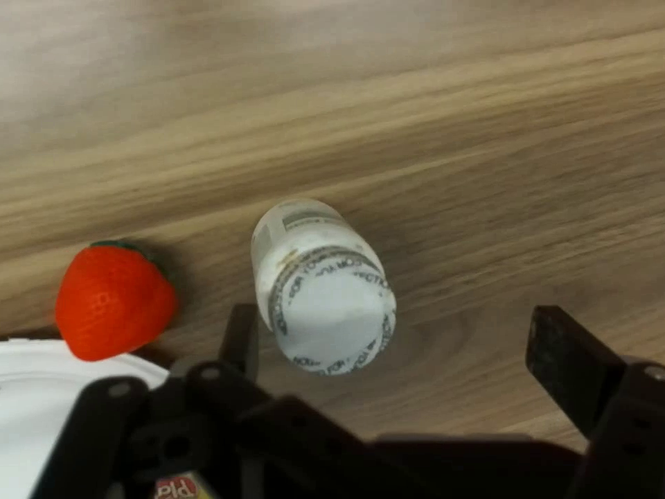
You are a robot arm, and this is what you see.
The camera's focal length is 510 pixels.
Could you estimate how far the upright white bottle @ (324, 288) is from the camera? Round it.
0.15 metres.

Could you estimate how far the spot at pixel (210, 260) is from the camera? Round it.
0.23 metres.

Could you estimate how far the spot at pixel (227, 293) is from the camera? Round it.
0.24 metres.

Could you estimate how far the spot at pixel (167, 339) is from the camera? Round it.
0.24 metres.

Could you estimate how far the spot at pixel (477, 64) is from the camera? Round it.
0.23 metres.

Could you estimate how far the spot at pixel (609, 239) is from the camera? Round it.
0.27 metres.

